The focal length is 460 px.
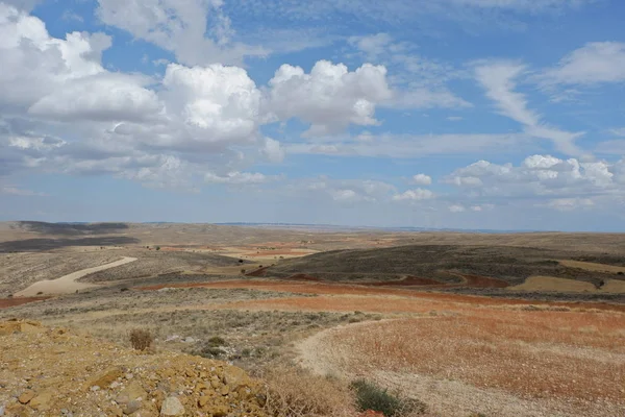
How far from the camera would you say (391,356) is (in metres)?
16.3

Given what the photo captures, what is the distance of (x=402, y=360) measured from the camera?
52.0 ft

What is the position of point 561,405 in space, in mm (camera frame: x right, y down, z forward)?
(6364, 5009, 11766)

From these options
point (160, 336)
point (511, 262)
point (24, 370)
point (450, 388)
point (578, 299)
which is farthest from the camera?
point (511, 262)

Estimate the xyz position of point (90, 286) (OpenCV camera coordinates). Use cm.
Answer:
(-3176, 1108, 6588)

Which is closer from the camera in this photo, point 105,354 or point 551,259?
point 105,354

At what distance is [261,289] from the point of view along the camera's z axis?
1804 inches

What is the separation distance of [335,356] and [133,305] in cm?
2189

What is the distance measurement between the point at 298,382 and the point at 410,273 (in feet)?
199

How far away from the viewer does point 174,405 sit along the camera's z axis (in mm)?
8891

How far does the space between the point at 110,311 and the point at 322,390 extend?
997 inches

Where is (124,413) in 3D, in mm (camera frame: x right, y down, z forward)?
(-3484, 3793, 8547)

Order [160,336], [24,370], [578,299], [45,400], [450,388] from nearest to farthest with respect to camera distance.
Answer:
[45,400]
[24,370]
[450,388]
[160,336]
[578,299]

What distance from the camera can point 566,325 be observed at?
23.3 metres

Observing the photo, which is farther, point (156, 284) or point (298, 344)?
point (156, 284)

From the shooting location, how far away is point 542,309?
3206cm

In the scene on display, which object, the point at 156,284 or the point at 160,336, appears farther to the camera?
the point at 156,284

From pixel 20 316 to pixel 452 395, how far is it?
105 ft

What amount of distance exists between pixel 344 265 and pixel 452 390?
65.8 meters

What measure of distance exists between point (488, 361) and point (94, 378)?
12.5m

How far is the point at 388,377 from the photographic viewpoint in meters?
13.9

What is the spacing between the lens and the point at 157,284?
59250 millimetres

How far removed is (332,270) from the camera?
2943 inches
